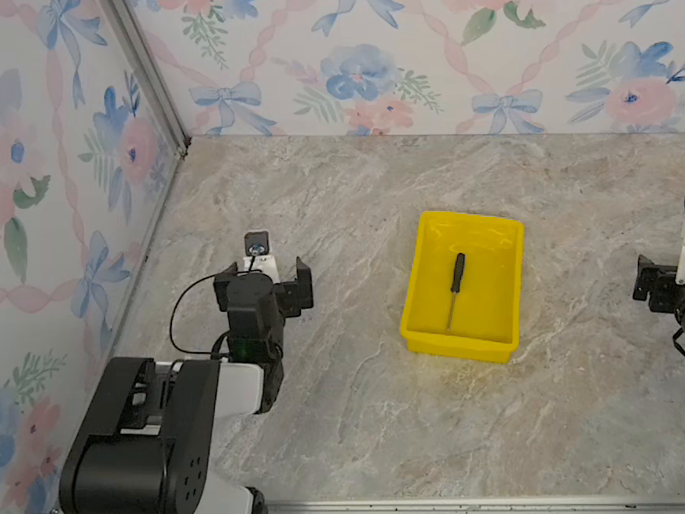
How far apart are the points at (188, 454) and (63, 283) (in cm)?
54.9
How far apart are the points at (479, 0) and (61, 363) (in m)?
0.877
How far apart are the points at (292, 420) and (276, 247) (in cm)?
31.4
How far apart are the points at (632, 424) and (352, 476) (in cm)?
41.6
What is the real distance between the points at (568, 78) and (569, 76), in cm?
0.3
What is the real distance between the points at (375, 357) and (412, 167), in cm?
41.0
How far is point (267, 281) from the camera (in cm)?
74.0
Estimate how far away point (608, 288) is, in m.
1.010
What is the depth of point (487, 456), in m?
0.839
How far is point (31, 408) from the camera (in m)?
0.801
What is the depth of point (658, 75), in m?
1.148
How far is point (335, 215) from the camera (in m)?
1.107
